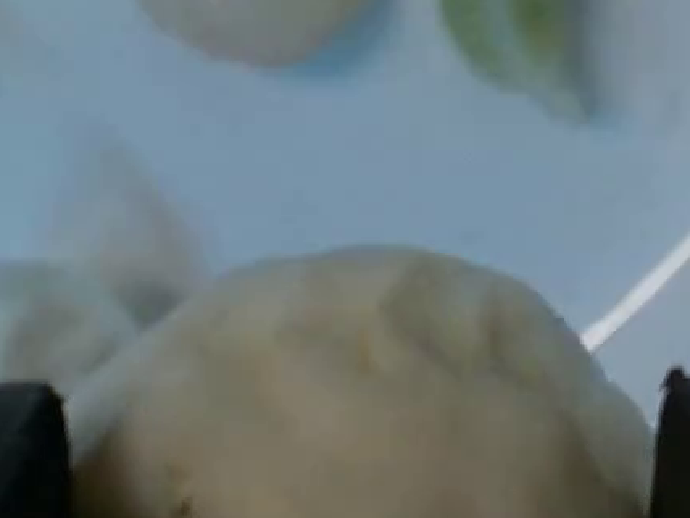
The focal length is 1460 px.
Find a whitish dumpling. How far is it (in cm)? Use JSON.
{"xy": [363, 454], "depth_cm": 10.3}
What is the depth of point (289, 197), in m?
0.247
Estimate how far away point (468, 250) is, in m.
0.241
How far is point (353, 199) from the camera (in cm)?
24.5
